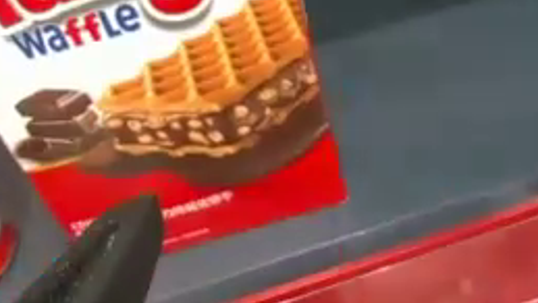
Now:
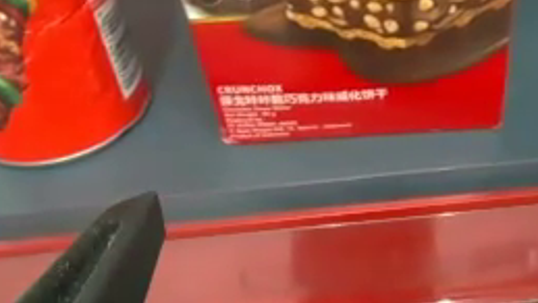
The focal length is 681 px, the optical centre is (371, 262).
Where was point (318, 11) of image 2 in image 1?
[144, 138]
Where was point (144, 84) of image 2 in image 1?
[6, 232]
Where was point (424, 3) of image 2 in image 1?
[240, 111]
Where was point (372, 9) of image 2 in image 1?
[194, 126]
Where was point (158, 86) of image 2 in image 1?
[23, 230]
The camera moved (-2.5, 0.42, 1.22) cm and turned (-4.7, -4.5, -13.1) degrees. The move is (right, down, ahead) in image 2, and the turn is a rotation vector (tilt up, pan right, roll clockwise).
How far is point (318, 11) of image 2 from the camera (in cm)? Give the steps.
Match in image 1: (144, 138)
Lens distortion: small
With the camera's turn undone = (144, 138) rotated by (4.7, 4.5, 13.1) degrees = (237, 40)
Parallax in x = 237 - 318 = -81 px
Pixels from centre = 237 - 371 = -134 px
Depth = (focal length * move right - pixels from centre * move ahead) / parallax = (681 * (-2.5) - (-134) * 1.22) / (-81) = (-1702.5 - (-163.48)) / (-81) = -1539.02 / (-81) = 19.0 cm
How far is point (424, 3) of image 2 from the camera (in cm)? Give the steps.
Match in image 1: (240, 111)
Lens distortion: small
With the camera's turn undone = (240, 111) rotated by (4.7, 4.5, 13.1) degrees = (336, 33)
Parallax in x = 336 - 424 = -88 px
Pixels from centre = 336 - 371 = -35 px
Depth = (focal length * move right - pixels from centre * move ahead) / parallax = (681 * (-2.5) - (-35) * 1.22) / (-88) = (-1702.5 - (-42.7)) / (-88) = -1659.8 / (-88) = 18.9 cm
